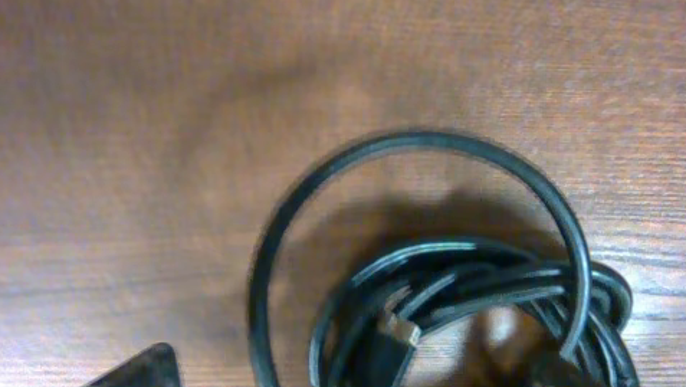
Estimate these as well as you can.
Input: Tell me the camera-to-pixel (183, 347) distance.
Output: 0.163 meters
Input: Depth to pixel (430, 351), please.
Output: 0.168 meters
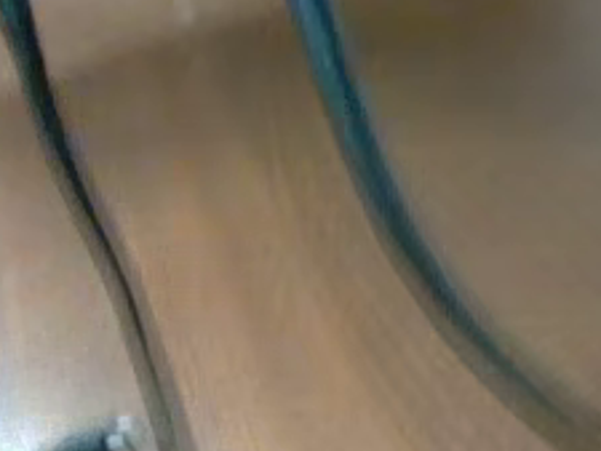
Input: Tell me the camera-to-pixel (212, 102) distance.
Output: 0.771 meters
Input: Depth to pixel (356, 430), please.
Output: 0.418 meters
